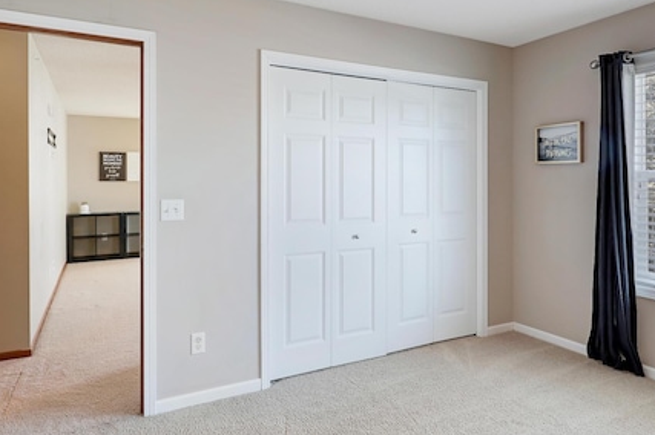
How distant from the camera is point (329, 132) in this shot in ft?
10.5

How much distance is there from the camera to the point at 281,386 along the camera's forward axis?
306 cm

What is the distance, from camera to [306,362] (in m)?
3.24

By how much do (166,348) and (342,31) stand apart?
2.28 metres

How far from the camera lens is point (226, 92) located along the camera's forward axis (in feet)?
9.12

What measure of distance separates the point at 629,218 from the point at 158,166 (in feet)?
9.75

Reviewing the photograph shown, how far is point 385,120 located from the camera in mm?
3403

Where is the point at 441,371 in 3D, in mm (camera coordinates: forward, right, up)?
(3278, 772, -1032)

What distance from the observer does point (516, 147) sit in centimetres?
397

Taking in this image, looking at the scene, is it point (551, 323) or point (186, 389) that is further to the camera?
point (551, 323)

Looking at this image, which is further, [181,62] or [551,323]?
[551,323]

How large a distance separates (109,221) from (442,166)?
6.08 metres

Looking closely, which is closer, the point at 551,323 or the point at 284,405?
the point at 284,405

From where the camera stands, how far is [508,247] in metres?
4.07

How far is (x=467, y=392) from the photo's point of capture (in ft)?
9.70

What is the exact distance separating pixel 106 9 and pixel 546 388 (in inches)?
133

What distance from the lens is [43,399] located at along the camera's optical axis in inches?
115

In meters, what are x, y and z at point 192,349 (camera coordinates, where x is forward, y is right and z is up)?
(2.81, -0.78, -0.76)

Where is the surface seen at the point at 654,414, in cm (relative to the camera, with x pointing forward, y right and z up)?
(266, 180, -107)

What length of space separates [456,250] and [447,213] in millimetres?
322

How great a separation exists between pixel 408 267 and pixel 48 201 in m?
3.90
